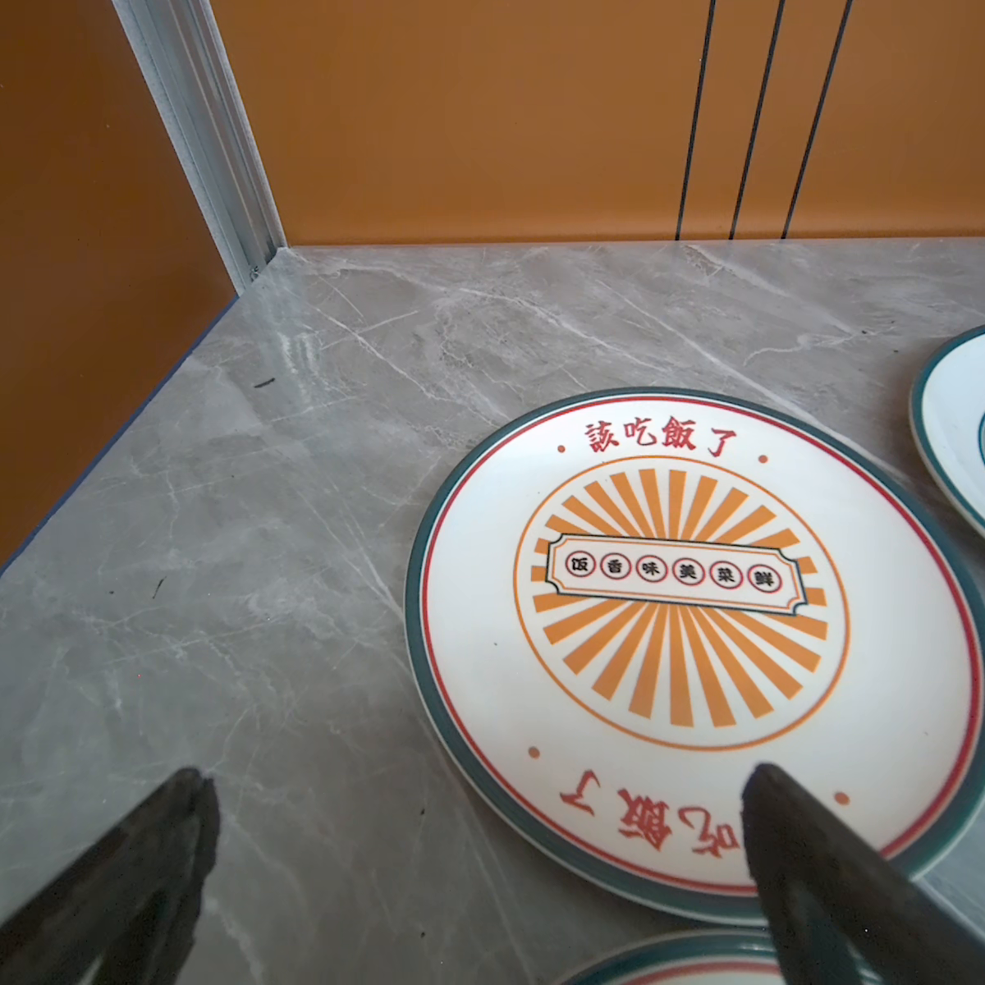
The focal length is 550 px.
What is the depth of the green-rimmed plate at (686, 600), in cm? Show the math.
True span ~ 17.5 cm
Edges: (437, 733), (960, 566)
Span in the image = sqrt((960 - 437)**2 + (733 - 566)**2) = 549 px
Depth = focal length * true span / span in the image = 550 * 17.5 / 549 = 17.5 cm
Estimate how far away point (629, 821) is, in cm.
15.2
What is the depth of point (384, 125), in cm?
40.0
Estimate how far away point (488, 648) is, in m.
0.187
